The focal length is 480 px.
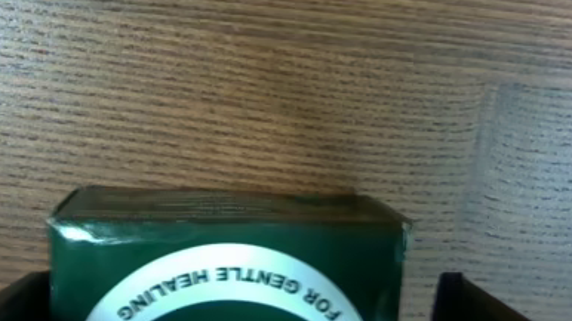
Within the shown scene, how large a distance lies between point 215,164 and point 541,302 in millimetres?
95

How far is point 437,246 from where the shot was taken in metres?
0.127

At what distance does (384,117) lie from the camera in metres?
0.119

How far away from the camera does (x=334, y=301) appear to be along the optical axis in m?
0.089

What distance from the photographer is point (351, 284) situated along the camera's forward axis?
0.090 metres

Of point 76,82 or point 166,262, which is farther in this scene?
point 76,82

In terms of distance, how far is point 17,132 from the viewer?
0.337ft

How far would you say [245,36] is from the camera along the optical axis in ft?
0.359

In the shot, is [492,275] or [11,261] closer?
[11,261]

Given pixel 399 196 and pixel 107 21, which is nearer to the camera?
pixel 107 21

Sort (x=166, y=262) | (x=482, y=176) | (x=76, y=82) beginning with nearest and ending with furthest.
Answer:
(x=166, y=262) → (x=76, y=82) → (x=482, y=176)

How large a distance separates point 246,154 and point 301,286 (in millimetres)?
37

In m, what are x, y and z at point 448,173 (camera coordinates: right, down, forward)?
(0.040, 0.003, 0.125)

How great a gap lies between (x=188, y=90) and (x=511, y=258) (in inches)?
3.70

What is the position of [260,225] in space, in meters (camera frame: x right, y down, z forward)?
(-0.005, 0.011, 0.086)

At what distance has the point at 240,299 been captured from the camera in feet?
0.283

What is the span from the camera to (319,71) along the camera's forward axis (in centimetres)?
11.4

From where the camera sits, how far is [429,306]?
12.9 centimetres

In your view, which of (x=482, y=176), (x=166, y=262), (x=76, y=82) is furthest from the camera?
(x=482, y=176)

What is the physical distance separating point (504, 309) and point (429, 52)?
2.48 inches

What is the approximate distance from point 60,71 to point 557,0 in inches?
4.80

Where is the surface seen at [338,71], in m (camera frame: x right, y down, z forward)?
(0.012, -0.021, 0.115)
